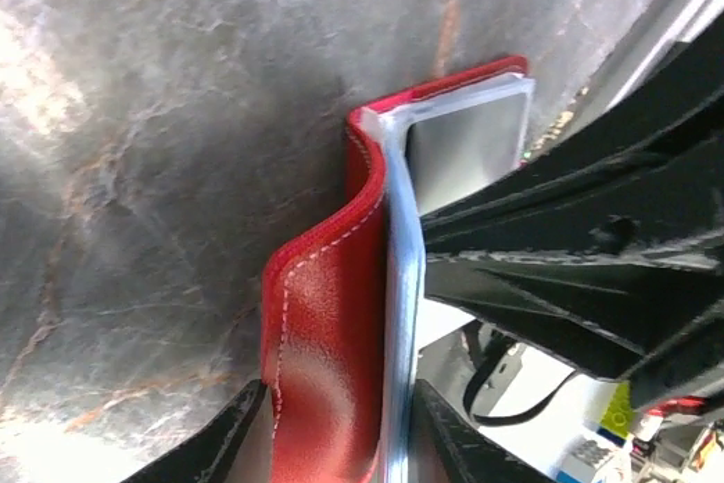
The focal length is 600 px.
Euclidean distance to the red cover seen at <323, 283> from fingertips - 37 millimeters
